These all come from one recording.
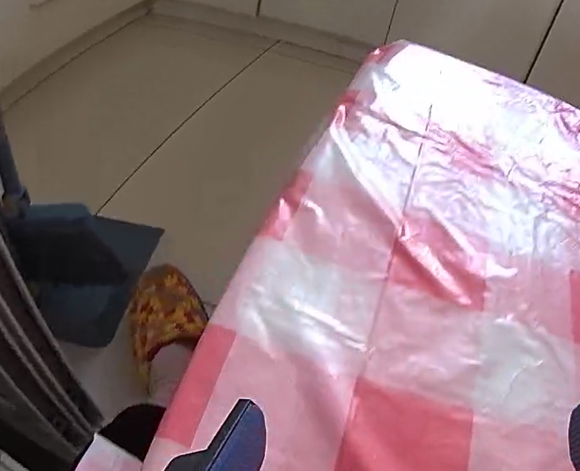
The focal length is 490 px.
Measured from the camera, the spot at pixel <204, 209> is 89 cm away.
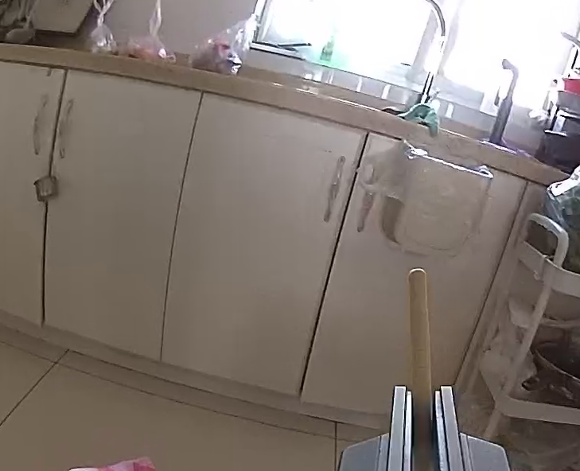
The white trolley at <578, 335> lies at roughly 97 cm from the camera.
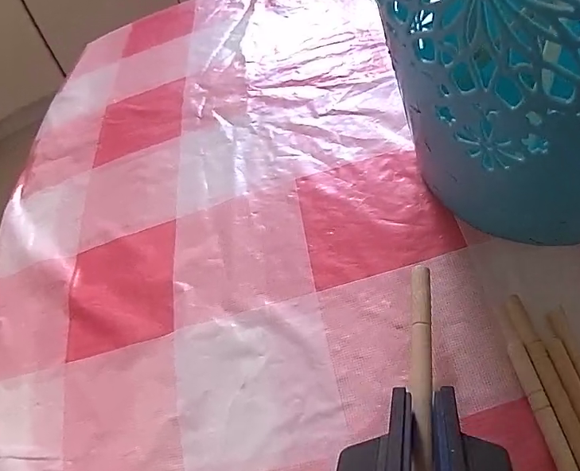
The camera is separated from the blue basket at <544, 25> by 9 cm.
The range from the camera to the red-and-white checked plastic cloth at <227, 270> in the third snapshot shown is 19 cm.
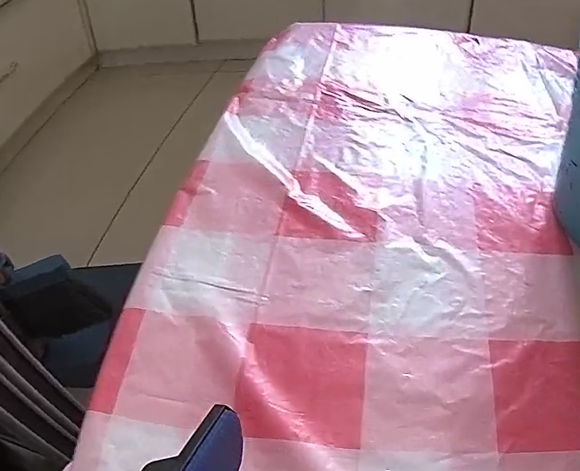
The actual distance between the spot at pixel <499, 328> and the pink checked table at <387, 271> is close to 6 cm.
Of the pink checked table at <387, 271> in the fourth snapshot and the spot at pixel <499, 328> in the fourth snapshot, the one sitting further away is the pink checked table at <387, 271> in the fourth snapshot.
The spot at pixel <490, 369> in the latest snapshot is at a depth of 20 cm.
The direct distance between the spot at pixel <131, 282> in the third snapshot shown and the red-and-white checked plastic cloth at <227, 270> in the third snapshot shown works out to 5 cm.
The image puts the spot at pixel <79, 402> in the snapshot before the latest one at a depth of 17 cm.
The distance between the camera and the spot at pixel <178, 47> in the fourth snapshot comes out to 137 cm.
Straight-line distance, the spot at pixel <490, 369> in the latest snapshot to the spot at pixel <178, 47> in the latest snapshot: 139 cm.
